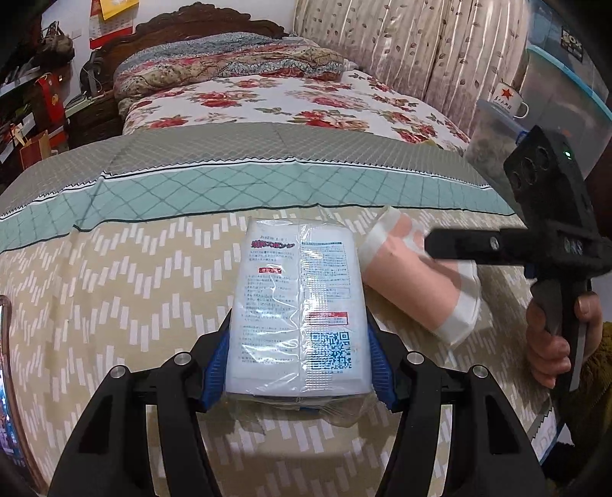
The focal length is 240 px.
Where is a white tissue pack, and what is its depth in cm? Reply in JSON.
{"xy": [298, 327], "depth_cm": 9.4}
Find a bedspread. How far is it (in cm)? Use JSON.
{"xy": [355, 104], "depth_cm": 77.8}
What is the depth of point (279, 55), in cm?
100.2
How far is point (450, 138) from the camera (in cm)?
78.8
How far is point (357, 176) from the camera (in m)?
0.26
